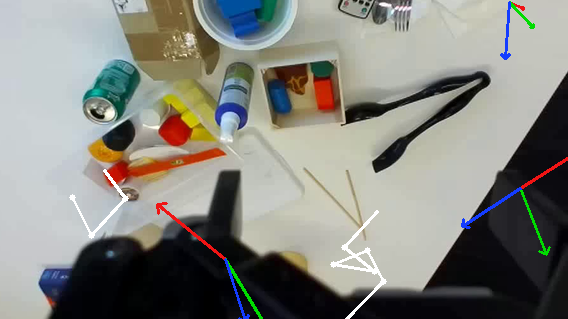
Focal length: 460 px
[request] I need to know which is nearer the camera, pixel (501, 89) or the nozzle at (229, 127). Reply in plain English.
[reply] Out of pixel (501, 89) and the nozzle at (229, 127), closest to the camera is the nozzle at (229, 127).
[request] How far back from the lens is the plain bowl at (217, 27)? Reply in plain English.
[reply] The distance from the camera to the plain bowl at (217, 27) is 69.3 cm.
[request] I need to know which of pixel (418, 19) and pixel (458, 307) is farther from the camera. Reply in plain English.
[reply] In terms of distance to the camera, between pixel (418, 19) and pixel (458, 307) the larger belongs to pixel (418, 19).
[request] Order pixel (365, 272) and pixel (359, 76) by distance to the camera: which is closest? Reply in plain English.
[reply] From the camera's viewpoint, the closer of pixel (365, 272) and pixel (359, 76) is pixel (359, 76).
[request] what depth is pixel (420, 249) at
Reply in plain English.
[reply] Pixel (420, 249) has a depth from the camera of 109.6 cm.
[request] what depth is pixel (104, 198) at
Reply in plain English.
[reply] From where the picture was taken, pixel (104, 198) is about 100.9 cm away.
